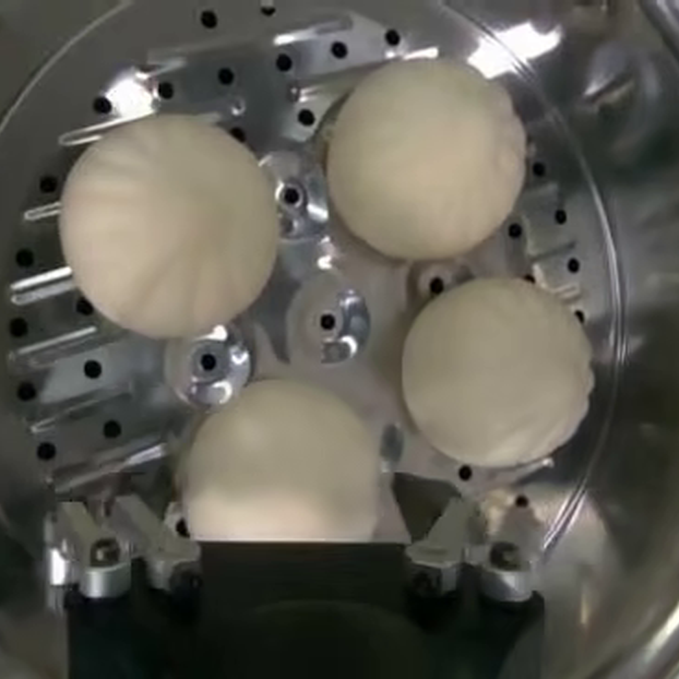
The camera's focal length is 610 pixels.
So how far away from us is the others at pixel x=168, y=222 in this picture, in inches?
About 7.1 in.
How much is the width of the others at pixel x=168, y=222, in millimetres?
About 69 mm.
